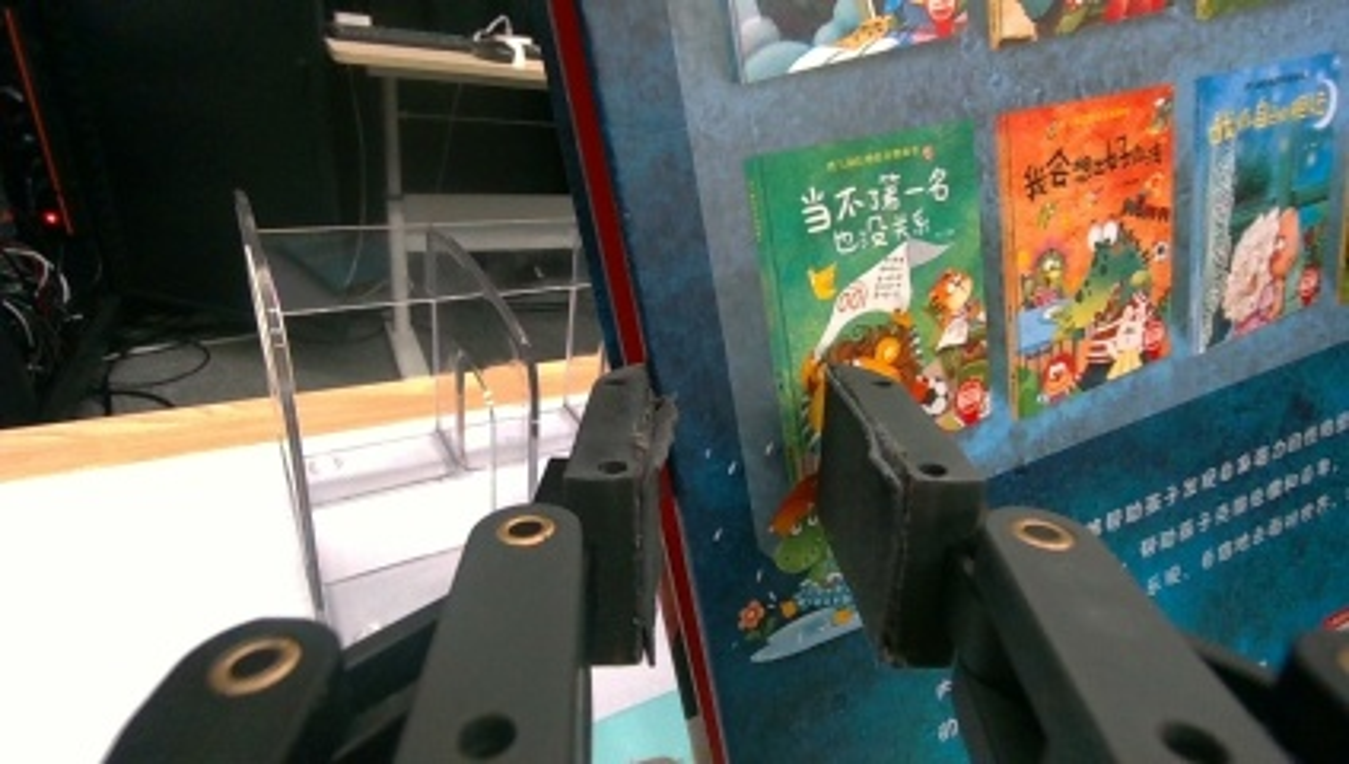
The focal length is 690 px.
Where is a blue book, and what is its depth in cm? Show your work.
Position in the image: (1264, 208)
Endpoints: (1261, 328), (1269, 64)
Size in pixels = sqrt((1269 - 1261)^2 + (328 - 64)^2) = 264 px
True size: about 5.7 cm
Depth = focal length * true size / size in pixels = 690 * 5.7 / 264 = 14.9 cm
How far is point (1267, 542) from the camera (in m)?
0.172
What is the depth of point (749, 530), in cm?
10.0
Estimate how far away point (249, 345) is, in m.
1.671
